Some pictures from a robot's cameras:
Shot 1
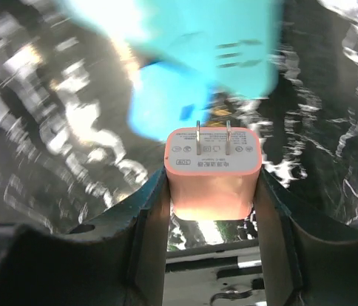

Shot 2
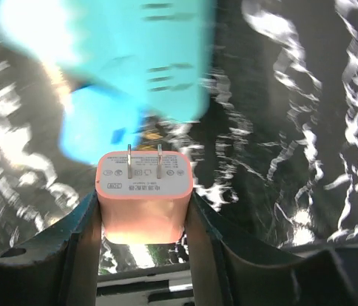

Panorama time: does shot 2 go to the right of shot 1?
Yes.
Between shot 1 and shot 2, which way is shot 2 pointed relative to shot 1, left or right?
Right.
